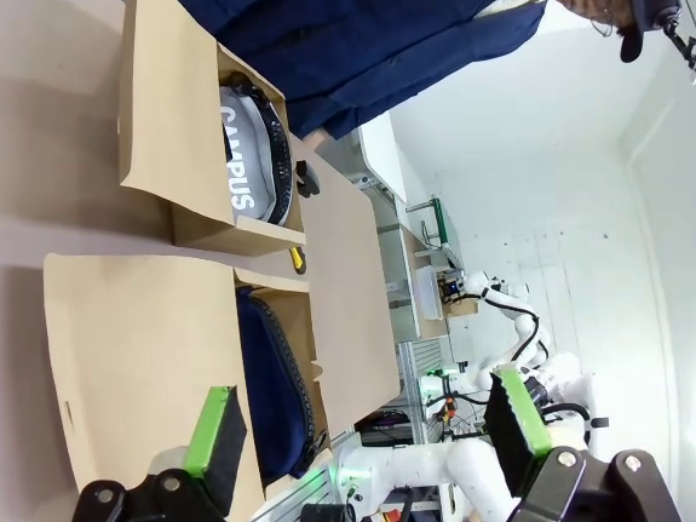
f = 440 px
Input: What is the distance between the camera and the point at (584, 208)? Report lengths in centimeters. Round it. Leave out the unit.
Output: 320
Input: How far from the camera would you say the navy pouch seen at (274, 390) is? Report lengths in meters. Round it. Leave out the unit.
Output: 0.45
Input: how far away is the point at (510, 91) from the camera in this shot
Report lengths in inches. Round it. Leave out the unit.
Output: 105
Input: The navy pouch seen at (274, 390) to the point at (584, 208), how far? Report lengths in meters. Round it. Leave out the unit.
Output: 3.44
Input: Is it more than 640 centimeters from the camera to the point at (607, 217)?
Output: no
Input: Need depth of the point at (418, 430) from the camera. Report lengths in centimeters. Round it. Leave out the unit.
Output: 214
